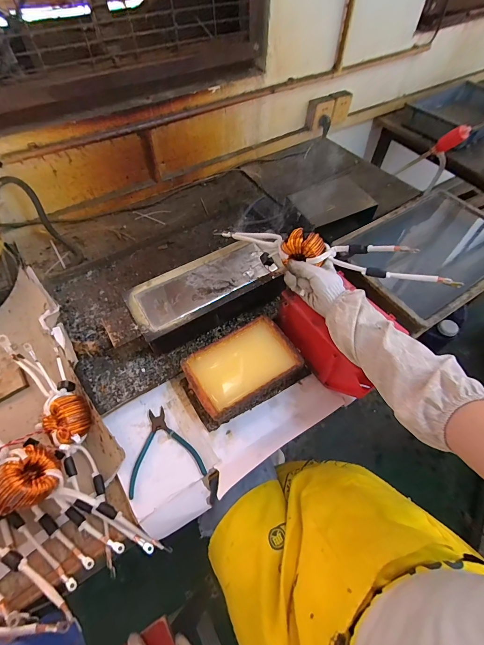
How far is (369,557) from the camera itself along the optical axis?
0.381 meters

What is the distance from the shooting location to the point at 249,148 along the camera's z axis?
1.054 m

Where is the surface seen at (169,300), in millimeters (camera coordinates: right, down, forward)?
(-149, -46, 611)

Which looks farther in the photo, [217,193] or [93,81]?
[217,193]

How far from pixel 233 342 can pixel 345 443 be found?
868 millimetres

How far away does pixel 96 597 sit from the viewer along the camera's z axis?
945 millimetres

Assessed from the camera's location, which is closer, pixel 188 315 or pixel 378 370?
pixel 378 370

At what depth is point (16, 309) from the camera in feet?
2.190

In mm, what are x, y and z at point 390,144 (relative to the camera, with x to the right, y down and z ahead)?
(684, -817, 1367)

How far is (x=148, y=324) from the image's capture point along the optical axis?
1.888 feet

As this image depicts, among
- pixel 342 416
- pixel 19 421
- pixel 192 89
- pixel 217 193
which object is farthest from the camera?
pixel 342 416

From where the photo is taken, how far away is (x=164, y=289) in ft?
2.049

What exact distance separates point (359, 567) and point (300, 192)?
786 millimetres

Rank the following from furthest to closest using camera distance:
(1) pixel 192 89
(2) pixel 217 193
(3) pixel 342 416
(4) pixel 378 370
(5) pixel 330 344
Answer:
(3) pixel 342 416, (2) pixel 217 193, (1) pixel 192 89, (5) pixel 330 344, (4) pixel 378 370

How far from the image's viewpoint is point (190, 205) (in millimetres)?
933

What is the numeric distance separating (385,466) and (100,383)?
1.080m

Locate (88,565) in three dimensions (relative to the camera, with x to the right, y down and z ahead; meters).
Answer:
(-0.237, 0.375, 0.458)

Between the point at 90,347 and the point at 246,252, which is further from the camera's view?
the point at 246,252

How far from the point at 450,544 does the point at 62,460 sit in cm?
59.9

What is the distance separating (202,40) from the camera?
754 millimetres

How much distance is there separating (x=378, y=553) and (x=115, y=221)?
0.949 metres

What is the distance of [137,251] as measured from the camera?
2.597 feet

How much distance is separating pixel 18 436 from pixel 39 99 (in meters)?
0.733
